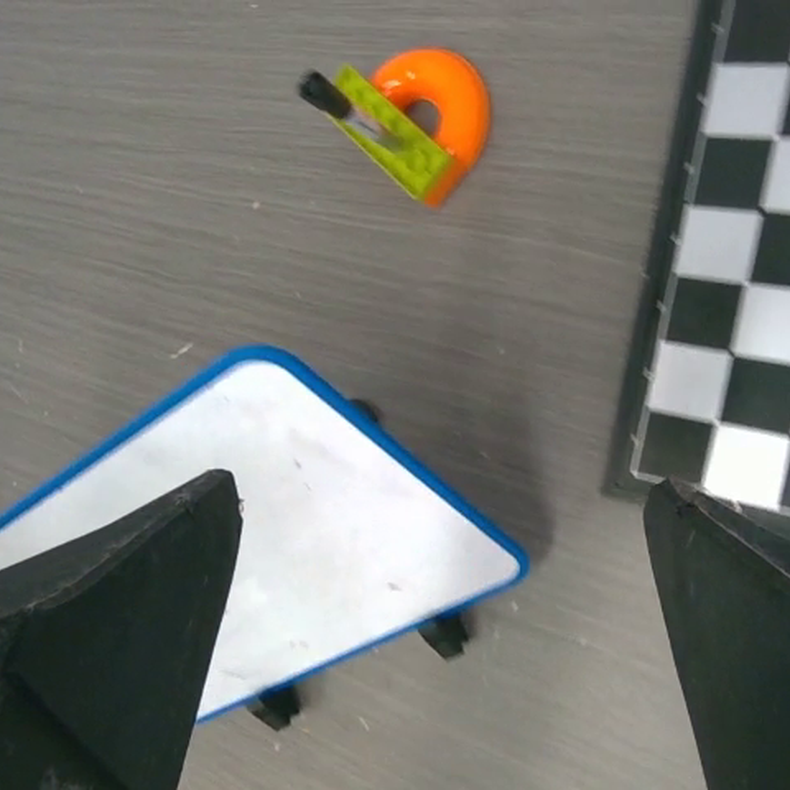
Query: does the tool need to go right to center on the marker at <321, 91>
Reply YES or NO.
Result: NO
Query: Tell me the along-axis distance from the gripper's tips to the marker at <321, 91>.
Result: around 21.2 cm
